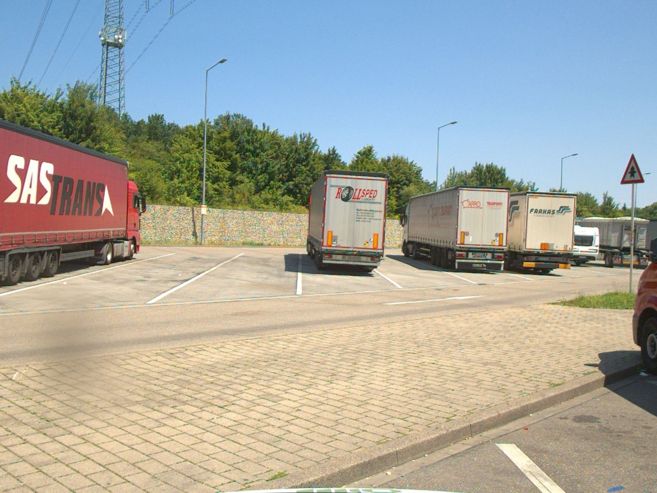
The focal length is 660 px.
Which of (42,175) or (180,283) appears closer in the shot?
(42,175)

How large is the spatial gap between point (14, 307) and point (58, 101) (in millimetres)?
33997

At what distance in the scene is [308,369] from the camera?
7.17 m

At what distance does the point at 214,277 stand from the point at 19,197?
734 centimetres

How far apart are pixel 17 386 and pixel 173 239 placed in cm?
4136

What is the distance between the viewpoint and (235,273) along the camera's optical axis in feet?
81.6

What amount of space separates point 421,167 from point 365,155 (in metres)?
7.49

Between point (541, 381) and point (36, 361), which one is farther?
point (36, 361)

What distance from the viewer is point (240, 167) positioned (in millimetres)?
56214

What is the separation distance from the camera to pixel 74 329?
10819 millimetres

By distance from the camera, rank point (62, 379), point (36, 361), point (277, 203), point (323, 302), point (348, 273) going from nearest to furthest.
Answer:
point (62, 379), point (36, 361), point (323, 302), point (348, 273), point (277, 203)

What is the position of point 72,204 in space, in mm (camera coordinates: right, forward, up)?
(-8287, 21275, 1283)

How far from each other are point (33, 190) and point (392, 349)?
44.0 ft

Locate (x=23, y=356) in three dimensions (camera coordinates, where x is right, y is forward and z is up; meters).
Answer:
(-3.72, 8.01, -1.28)

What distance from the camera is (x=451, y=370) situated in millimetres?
7475

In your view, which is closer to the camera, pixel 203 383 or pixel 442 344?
pixel 203 383

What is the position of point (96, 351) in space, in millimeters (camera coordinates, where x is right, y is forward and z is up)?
(-2999, 8507, -1299)

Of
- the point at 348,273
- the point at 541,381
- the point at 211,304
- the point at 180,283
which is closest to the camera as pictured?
the point at 541,381

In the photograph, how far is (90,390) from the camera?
5889 mm

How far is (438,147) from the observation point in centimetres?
6940

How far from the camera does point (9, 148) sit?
16.6 m

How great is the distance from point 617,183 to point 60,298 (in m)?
15.7

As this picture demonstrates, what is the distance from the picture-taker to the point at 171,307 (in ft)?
47.9
